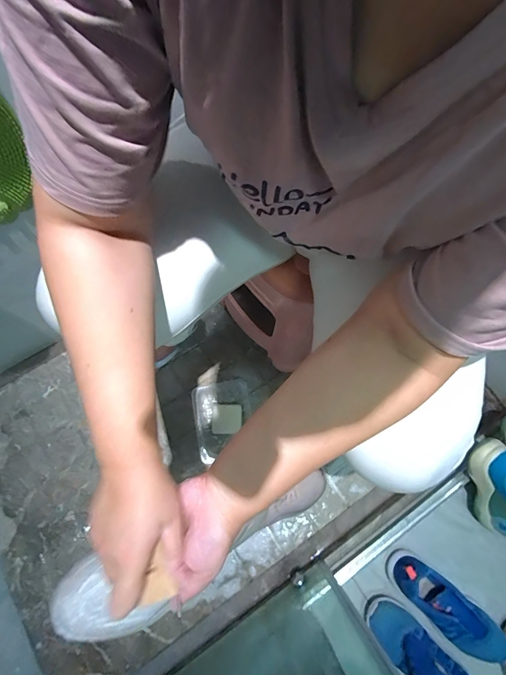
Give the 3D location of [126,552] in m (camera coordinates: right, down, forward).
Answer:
(-0.113, 0.192, 0.302)

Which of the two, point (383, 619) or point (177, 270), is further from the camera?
point (383, 619)

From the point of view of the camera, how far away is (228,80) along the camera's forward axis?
0.197m

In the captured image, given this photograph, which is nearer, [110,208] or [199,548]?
[110,208]

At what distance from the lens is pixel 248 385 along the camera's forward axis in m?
0.887

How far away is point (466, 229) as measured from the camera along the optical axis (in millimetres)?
232

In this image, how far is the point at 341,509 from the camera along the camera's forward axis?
32.23 inches

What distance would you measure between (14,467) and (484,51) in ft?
3.520

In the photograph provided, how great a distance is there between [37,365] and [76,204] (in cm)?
80.6

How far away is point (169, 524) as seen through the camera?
31.7cm

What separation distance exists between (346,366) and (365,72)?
0.716 feet

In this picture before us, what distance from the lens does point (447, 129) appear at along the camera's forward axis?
186 mm

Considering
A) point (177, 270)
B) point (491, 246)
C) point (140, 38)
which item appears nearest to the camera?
point (140, 38)

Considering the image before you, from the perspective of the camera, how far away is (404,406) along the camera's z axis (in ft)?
1.021

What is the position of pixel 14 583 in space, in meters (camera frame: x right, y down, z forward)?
(-0.530, 0.548, 0.753)

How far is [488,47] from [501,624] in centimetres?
106.9

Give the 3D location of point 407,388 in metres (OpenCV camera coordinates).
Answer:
(0.139, 0.046, 0.303)

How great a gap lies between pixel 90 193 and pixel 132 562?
31.5 centimetres

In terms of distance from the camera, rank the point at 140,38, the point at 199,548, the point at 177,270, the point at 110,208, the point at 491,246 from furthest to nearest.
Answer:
the point at 177,270 → the point at 199,548 → the point at 110,208 → the point at 491,246 → the point at 140,38

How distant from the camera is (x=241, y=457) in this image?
1.081 feet

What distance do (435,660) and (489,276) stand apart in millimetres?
830

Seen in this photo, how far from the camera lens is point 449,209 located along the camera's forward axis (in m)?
0.226

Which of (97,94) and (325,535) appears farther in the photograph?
(325,535)
